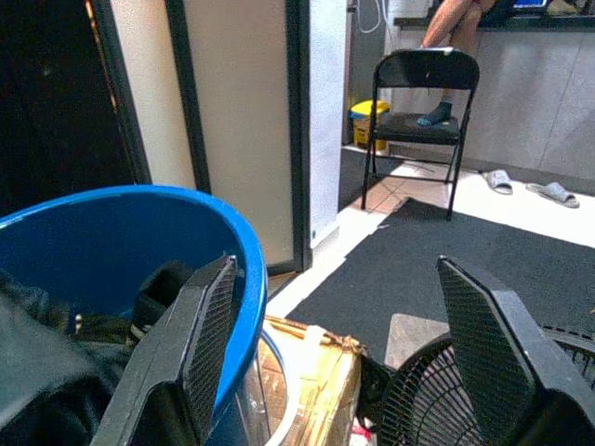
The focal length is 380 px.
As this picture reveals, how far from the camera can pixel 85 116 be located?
426mm

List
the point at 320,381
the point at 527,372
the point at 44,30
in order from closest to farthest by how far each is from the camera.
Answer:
1. the point at 527,372
2. the point at 44,30
3. the point at 320,381

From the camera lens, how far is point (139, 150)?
0.505 meters

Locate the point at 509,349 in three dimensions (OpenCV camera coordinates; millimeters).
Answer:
(41, 26, 73)

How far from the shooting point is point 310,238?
4.215ft

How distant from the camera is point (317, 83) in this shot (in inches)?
43.29

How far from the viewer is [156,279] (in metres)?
0.316

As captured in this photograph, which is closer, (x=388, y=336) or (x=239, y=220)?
(x=239, y=220)

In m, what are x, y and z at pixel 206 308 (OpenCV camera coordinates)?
(-0.021, 0.020, 0.084)

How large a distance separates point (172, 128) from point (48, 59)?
0.566 metres

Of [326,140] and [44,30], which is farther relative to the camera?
[326,140]

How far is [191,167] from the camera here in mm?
1012

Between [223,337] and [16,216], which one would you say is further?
[16,216]

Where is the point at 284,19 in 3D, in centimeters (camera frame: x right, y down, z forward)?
(-3.8, -51.2, 96.6)

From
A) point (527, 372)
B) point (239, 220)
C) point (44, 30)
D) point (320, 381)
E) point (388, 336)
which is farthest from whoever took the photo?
point (388, 336)

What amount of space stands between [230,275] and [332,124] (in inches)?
45.85

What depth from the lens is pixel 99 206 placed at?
0.386 m

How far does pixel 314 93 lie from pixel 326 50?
0.417ft

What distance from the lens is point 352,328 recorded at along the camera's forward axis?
3.633 feet

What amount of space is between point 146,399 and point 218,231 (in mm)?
277

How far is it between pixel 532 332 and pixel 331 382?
0.440m

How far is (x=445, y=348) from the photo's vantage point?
0.423 m

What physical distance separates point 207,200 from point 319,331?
0.923 ft
